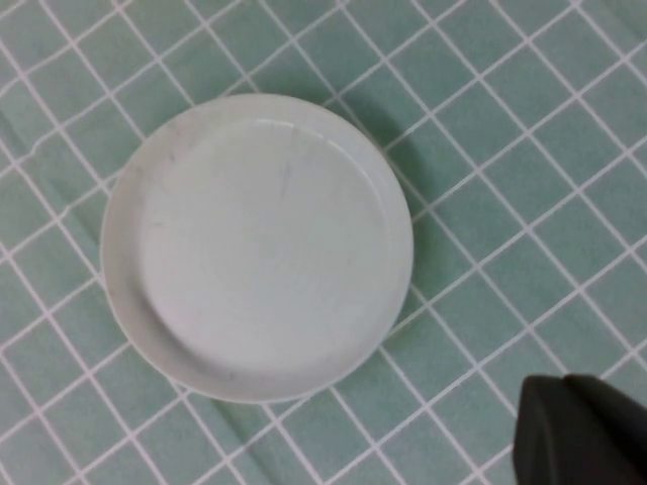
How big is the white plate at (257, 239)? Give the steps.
Physical span ≈ 19.8 cm
Edges: (101, 248), (411, 248)
Span in the image = 411 − 101 = 310 px
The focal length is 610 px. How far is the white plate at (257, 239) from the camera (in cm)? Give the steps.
Distance from the camera = focal length × physical span ÷ span in the image = 610 × 19.8 ÷ 310 = 39.0 cm
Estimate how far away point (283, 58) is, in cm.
41.6
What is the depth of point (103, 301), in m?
0.403
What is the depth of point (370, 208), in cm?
39.5
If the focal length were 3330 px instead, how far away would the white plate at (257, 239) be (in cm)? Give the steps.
Distance from the camera = focal length × physical span ÷ span in the image = 3330 × 19.8 ÷ 310 = 212.7 cm
